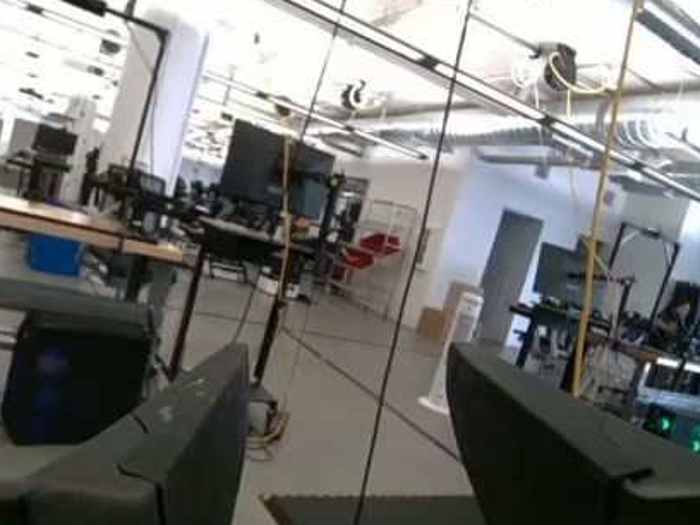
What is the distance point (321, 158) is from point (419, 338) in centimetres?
357.2

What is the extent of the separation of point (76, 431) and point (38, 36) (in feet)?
11.261

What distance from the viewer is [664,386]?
4599 millimetres

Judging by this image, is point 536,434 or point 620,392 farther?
point 620,392

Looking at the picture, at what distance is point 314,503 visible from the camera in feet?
7.294

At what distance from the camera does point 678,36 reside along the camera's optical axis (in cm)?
358.3

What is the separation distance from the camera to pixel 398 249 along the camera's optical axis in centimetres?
590.8

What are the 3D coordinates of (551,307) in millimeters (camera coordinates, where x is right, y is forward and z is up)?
(1527, 4408, -351)

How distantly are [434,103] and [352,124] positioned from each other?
81.7 centimetres

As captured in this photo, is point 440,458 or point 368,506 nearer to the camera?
point 368,506

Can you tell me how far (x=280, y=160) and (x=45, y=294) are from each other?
48.96 inches

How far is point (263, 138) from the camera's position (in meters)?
2.690

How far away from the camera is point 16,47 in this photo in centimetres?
416.2

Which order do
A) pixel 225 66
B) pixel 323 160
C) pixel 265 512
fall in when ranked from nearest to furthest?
pixel 265 512, pixel 323 160, pixel 225 66

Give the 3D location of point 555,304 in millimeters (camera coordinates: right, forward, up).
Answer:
(1582, 4491, -331)

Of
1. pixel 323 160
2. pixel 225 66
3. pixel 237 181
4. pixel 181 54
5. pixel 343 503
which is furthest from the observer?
pixel 225 66

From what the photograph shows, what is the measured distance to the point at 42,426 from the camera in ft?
6.723

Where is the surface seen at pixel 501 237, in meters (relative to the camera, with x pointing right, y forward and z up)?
(1.526, 5.855, 0.250)

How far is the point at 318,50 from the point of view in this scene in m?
4.969

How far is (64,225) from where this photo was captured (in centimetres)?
189.2

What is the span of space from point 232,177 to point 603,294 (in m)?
3.222

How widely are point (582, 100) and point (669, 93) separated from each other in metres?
0.669

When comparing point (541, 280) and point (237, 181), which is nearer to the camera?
point (237, 181)
